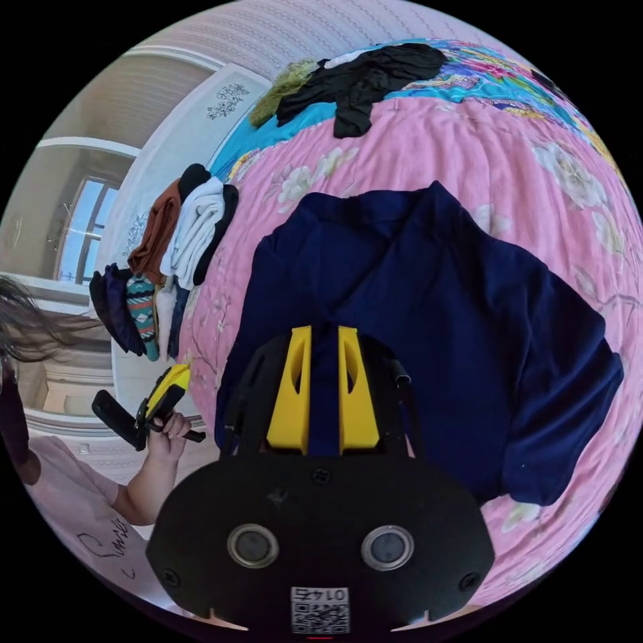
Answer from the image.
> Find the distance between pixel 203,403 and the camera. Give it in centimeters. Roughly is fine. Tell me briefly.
The depth of pixel 203,403 is 41cm.
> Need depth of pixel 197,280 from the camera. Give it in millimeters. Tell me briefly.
From the lens, pixel 197,280 is about 492mm away.
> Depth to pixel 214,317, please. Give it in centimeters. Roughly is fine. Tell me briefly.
Looking through the camera, pixel 214,317 is about 38cm away.
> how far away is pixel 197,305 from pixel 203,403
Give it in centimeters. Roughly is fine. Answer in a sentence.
The actual distance between pixel 203,403 and pixel 197,305 is close to 28cm.
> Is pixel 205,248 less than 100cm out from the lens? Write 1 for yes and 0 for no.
1
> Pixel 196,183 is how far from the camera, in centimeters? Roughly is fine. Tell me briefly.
Pixel 196,183 appears at a camera distance of 37cm.
